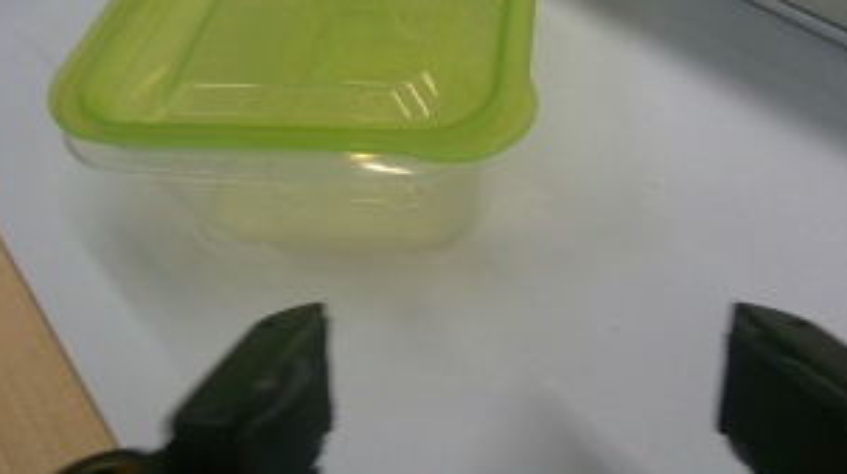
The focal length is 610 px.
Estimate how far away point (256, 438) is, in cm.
6.7
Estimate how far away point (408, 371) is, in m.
0.159
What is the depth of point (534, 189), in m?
0.188
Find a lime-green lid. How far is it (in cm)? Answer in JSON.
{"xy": [351, 63], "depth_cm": 21.9}
